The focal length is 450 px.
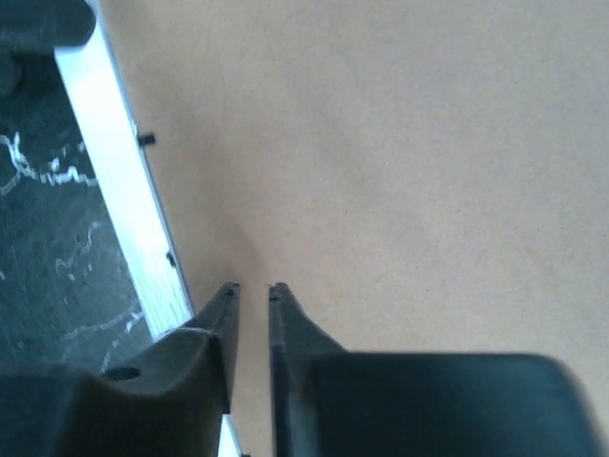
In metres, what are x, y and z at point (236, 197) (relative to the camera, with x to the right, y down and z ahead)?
(-0.026, -0.012, 0.172)

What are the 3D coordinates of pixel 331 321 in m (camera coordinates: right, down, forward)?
(0.011, 0.039, 0.186)

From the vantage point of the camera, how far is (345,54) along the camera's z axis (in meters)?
0.168

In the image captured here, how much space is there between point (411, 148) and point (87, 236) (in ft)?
0.458

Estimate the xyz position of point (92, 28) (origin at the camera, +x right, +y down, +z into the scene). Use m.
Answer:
(-0.073, -0.068, 0.148)

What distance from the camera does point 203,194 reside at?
0.557 ft

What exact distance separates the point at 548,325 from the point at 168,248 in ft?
0.536

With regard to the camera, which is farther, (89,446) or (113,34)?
(113,34)

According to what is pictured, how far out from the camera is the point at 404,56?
0.560ft

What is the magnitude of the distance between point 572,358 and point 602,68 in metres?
0.121

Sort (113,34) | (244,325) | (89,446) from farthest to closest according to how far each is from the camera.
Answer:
(244,325) → (113,34) → (89,446)

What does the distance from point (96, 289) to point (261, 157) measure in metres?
0.094

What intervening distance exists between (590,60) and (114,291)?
0.216m

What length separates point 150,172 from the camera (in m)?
0.166

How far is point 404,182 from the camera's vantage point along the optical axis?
7.04 inches

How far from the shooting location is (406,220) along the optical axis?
0.595ft

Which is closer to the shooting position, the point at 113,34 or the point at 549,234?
the point at 113,34

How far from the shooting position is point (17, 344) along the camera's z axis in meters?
0.188

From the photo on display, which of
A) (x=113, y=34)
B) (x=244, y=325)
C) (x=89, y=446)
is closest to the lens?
(x=89, y=446)

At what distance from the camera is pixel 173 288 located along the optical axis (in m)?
0.168

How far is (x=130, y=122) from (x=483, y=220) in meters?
0.144

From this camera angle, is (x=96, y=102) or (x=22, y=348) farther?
(x=22, y=348)

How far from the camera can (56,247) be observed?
18.3cm
